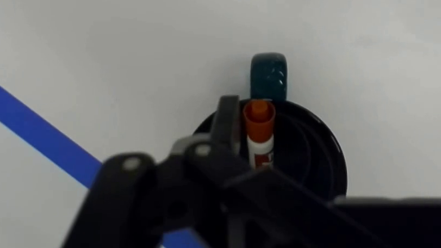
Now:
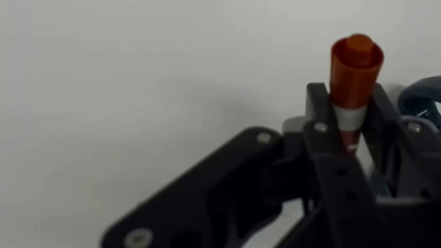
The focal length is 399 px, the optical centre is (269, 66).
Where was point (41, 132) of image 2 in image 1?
[22, 0]
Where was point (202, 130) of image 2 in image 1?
[114, 36]
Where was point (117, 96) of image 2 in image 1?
out of view
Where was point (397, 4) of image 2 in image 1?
[285, 3]
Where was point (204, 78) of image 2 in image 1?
[129, 4]
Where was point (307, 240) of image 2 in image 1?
on the gripper
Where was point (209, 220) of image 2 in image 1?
on the gripper
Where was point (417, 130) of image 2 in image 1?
on the gripper
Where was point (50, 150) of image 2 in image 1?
[23, 12]
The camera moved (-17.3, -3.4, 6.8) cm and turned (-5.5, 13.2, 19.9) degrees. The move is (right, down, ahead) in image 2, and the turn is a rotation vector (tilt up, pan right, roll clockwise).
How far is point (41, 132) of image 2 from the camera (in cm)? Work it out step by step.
In image 1: (22, 0)
Lens distortion: small
With the camera's turn undone = (22, 0) rotated by (5.5, -13.2, -19.9) degrees = (-150, 69)
Disparity in x = -150 − 41 = -191 px
Pixels from centre = -150 − 269 = -419 px
Depth = (focal length × move right − pixels from centre × move ahead) ÷ disparity = (399 × (-17.3) − (-419) × 6.8) ÷ (-191) = (-6902.7 − (-2849.2)) ÷ (-191) = -4053.5 ÷ (-191) = 21.2 cm
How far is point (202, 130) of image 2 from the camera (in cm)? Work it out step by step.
In image 1: (114, 36)
Lens distortion: small
With the camera's turn undone = (114, 36) rotated by (5.5, -13.2, -19.9) degrees = (-12, 71)
Disparity in x = -12 − 202 = -214 px
Pixels from centre = -12 − 269 = -281 px
Depth = (focal length × move right − pixels from centre × move ahead) ÷ disparity = (399 × (-17.3) − (-281) × 6.8) ÷ (-214) = (-6902.7 − (-1910.8)) ÷ (-214) = -4991.9 ÷ (-214) = 23.3 cm
